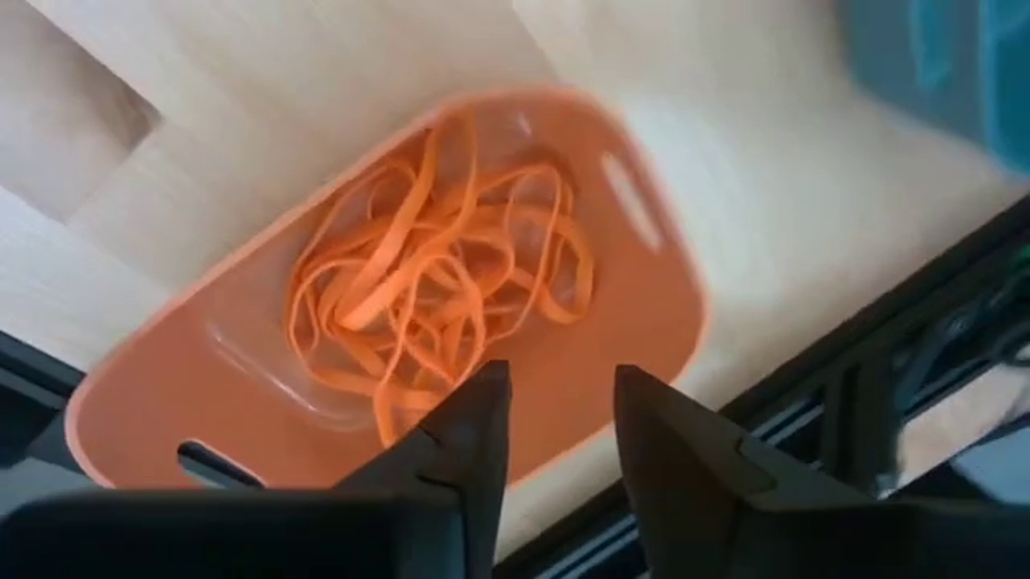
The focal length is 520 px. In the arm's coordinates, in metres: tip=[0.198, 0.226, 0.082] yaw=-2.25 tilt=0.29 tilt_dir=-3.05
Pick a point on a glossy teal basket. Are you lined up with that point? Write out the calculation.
Glossy teal basket: at (939, 50)
Spot straight below the gripper: (510, 242)
Gap right in the picture ≈ 0.113 m
Gap up in the picture ≈ 0.055 m
Picture right, in the arm's axes = (cos(yaw), sin(yaw)) = (cos(-2.25), sin(-2.25)) = (-0.628, -0.778)
Picture up, in the arm's axes = (-sin(yaw), cos(yaw)) = (0.778, -0.628)
Move = gap right × picture right + gap up × picture up = 0.113 × (-0.628, -0.778) + 0.055 × (0.778, -0.628) = (-0.028, -0.122) m
Goal = tip + move = (0.198, 0.226) + (-0.028, -0.122) = (0.170, 0.104) m
Length of the move = √((-0.028)² + (-0.122)²) = 0.125 m
Lined up (within 0.02 m)? 0.125 ≥ 0.02, so no
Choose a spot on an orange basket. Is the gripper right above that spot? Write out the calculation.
Orange basket: at (205, 385)
Spot straight below the gripper: (510, 242)
Gap right in the picture ≈ -0.099 m
Gap up in the picture ≈ -0.037 m
Picture right, in the arm's axes = (cos(yaw), sin(yaw)) = (cos(-2.25), sin(-2.25)) = (-0.628, -0.778)
Picture up, in the arm's axes = (-sin(yaw), cos(yaw)) = (0.778, -0.628)
Move = gap right × picture right + gap up × picture up = -0.099 × (-0.628, -0.778) + (-0.037) × (0.778, -0.628) = (0.033, 0.100) m
Goal = tip + move = (0.198, 0.226) + (0.033, 0.100) = (0.231, 0.326) m
Length of the move = √(0.033² + 0.100²) = 0.105 m
Lined up (within 0.02 m)? 0.105 ≥ 0.02, so no
